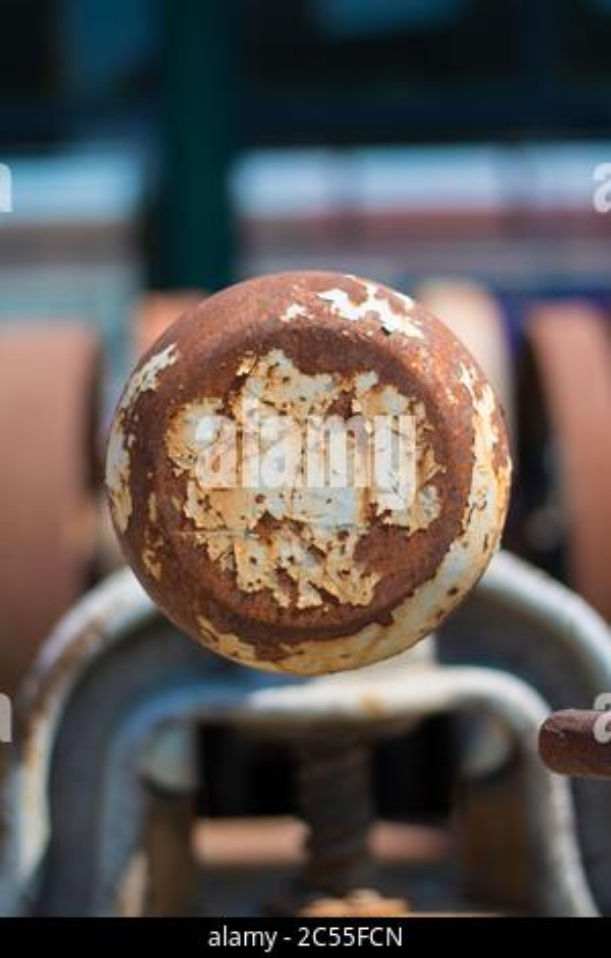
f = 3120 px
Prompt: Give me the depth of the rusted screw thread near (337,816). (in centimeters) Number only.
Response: 84

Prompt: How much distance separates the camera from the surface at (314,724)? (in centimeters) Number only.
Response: 82

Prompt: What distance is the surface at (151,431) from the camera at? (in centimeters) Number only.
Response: 70

